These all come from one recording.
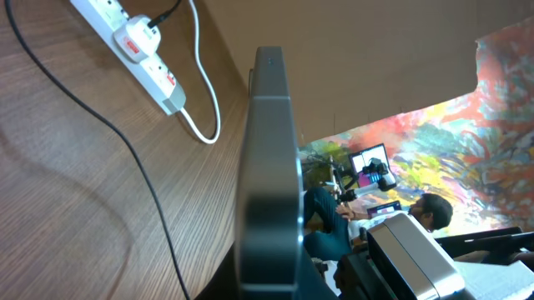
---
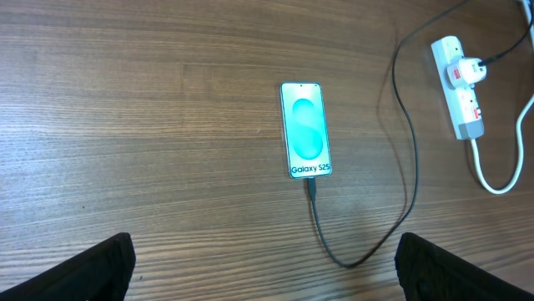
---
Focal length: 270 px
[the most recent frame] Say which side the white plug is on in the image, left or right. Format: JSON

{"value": "right"}

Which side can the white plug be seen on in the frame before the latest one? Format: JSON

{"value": "left"}

